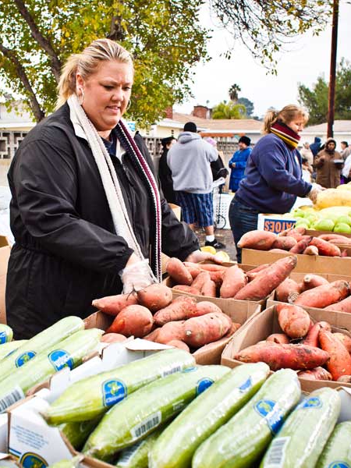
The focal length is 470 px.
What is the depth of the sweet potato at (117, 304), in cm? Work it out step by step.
Opposite edges: (93, 306), (137, 298)
True size: about 18.7 cm
Apparent size = sqrt((137 - 93)^2 + (306 - 298)^2) = 45 px
Depth = focal length * true size / apparent size = 470 * 18.7 / 45 = 195.3 cm
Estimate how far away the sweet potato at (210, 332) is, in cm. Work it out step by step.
Opposite edges: (182, 337), (232, 321)
True size: about 20.1 cm
Apparent size = sqrt((232 - 182)^2 + (337 - 321)^2) = 52 px
Depth = focal length * true size / apparent size = 470 * 20.1 / 52 = 181.7 cm
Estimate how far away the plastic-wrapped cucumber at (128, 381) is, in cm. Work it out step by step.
Opposite edges: (45, 420), (184, 350)
True size: about 38.0 cm
Apparent size = sqrt((184 - 45)^2 + (420 - 350)^2) = 156 px
Depth = focal length * true size / apparent size = 470 * 38.0 / 156 = 114.5 cm
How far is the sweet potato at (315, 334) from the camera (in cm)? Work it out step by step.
Opposite edges: (325, 321), (307, 345)
True size: about 12.2 cm
Apparent size = sqrt((325 - 307)^2 + (345 - 321)^2) = 30 px
Depth = focal length * true size / apparent size = 470 * 12.2 / 30 = 191.1 cm
